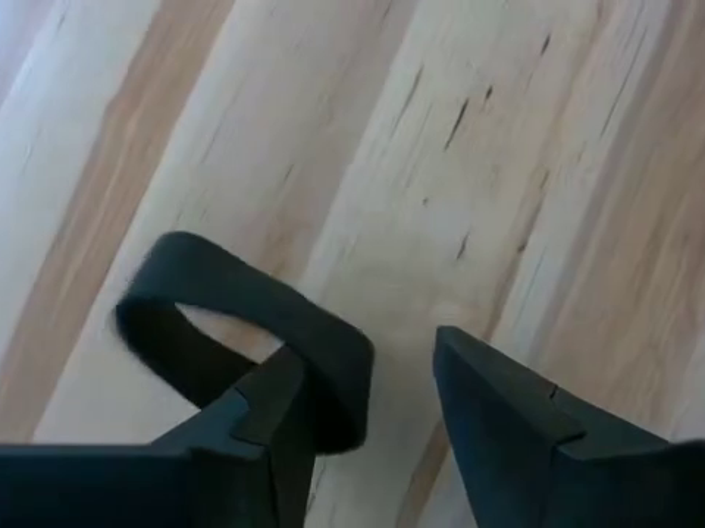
Can you tell how far the surface at (16, 453) is from the camera (cm)? Just the number.
=> 3.4
Distance, the surface at (575, 308) to the surface at (356, 477) (cm)? Just the number.
=> 6.1
i need the depth for the surface at (551, 52)
[cm] Just the number.
=> 11.2
I need to know if the surface at (250, 257) is closer than 20 cm to the camera. Reply YES or NO.
=> YES
How much distance separates the camera from the surface at (356, 477) (cm)? Just the number.
=> 10.3
